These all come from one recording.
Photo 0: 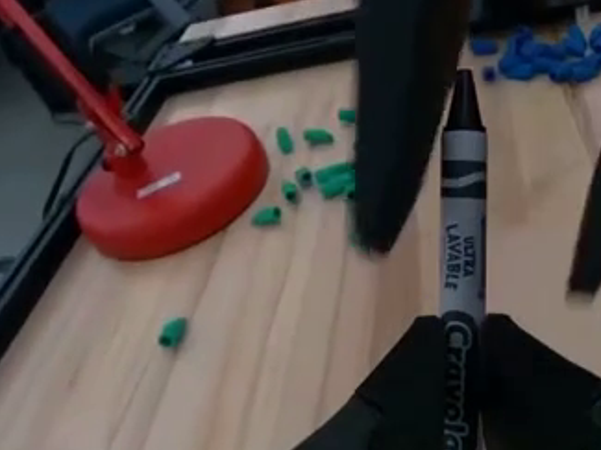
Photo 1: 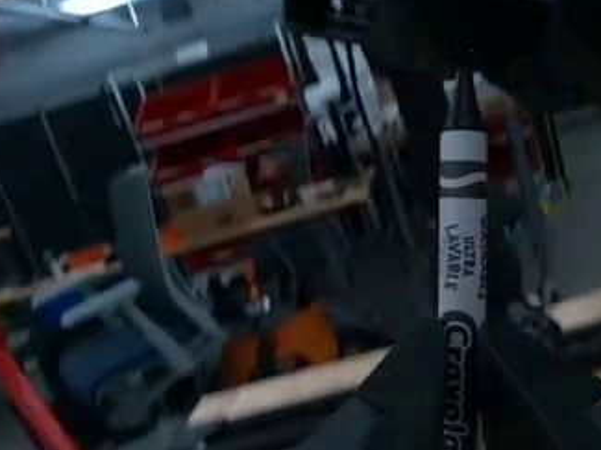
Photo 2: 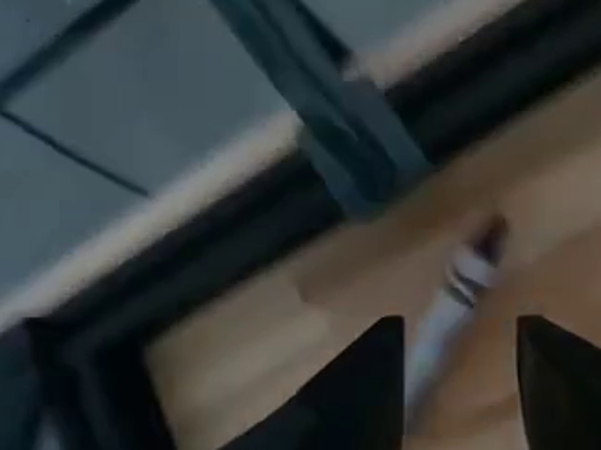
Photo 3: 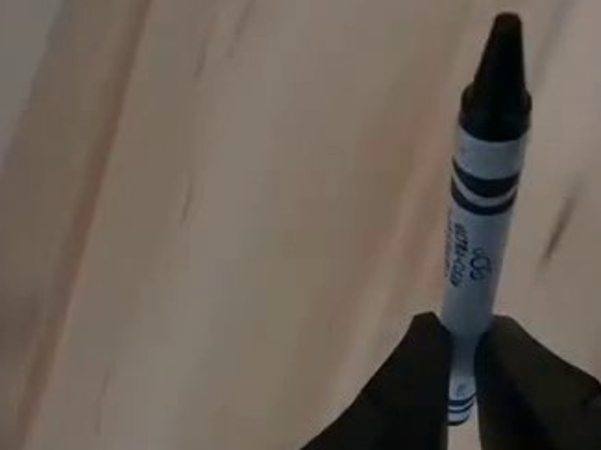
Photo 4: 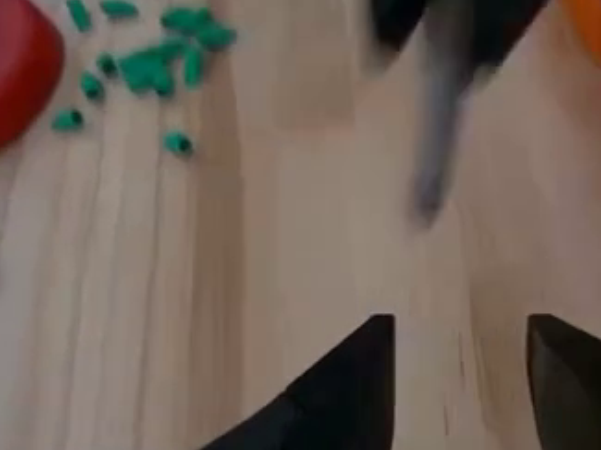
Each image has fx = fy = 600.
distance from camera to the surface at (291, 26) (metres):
0.39
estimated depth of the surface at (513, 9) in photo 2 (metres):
0.14
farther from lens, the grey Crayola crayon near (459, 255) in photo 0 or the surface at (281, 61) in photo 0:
surface at (281, 61) in photo 0
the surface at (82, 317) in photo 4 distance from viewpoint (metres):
0.33
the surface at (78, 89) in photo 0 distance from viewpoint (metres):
0.45
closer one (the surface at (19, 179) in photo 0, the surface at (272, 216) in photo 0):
surface at (272, 216) in photo 0
